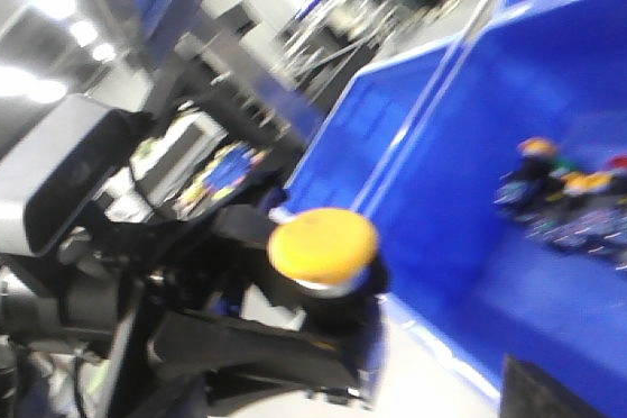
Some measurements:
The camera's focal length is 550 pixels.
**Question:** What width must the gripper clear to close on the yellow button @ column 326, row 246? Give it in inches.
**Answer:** Looks like 1.5 inches.

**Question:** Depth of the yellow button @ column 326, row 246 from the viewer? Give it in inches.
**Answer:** Roughly 7.4 inches.

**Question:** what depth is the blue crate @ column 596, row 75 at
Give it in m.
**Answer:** 0.562 meters from the camera.

